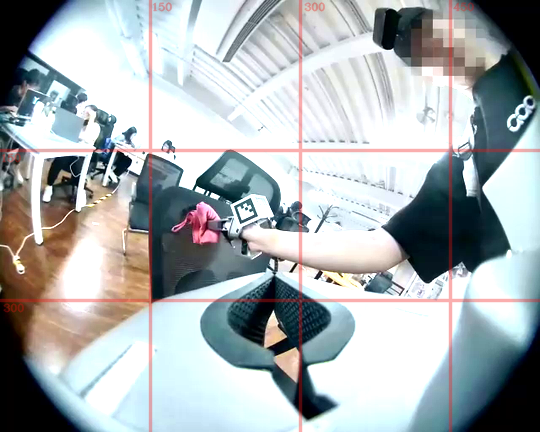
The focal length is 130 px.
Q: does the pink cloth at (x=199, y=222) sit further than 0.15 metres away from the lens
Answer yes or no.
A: yes
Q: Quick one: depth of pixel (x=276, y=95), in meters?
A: 1.91 metres
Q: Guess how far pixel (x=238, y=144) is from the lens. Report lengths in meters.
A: 3.63 metres
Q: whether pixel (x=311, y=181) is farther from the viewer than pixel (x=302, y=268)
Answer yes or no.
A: yes
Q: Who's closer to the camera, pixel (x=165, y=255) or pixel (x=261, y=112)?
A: pixel (x=165, y=255)
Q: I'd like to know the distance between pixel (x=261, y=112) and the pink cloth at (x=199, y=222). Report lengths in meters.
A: 3.45 metres
